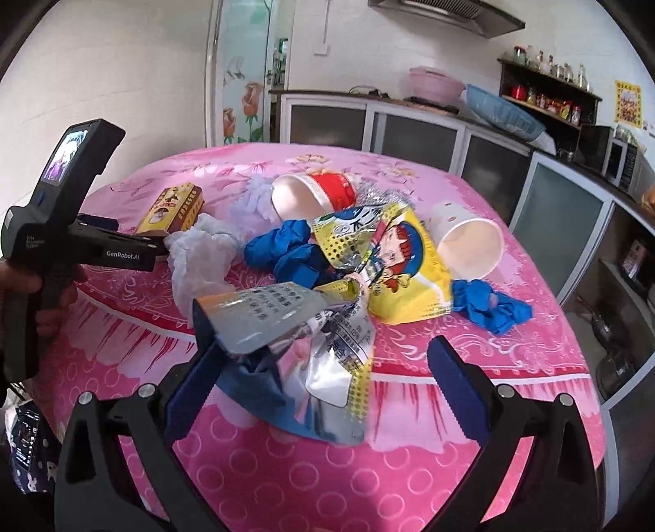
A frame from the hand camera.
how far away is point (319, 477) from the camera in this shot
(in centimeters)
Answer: Point (319, 477) is at a depth of 9 cm.
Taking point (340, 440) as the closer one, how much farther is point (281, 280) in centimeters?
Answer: From the camera, point (281, 280) is more distant than point (340, 440) by 9 cm.
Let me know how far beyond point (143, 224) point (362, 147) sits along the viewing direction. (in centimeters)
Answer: The depth of point (362, 147) minus the depth of point (143, 224) comes out to 93 cm.
